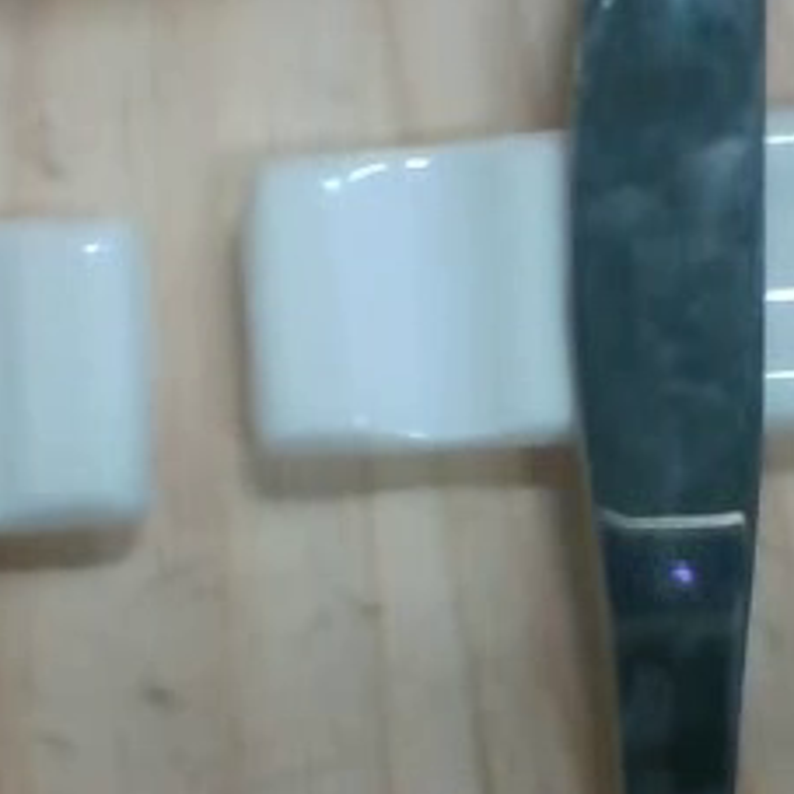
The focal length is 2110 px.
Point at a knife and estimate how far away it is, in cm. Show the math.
Pixel: (673, 232)
Endpoints: (589, 484), (760, 486)
Span in the image = sqrt((760 - 589)^2 + (486 - 484)^2) = 171 px
True span: about 1.8 cm
Depth = focal length * true span / span in the image = 2110 * 1.8 / 171 = 22.2 cm
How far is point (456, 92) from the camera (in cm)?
23.0
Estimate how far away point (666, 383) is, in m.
0.220
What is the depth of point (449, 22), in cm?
23.0
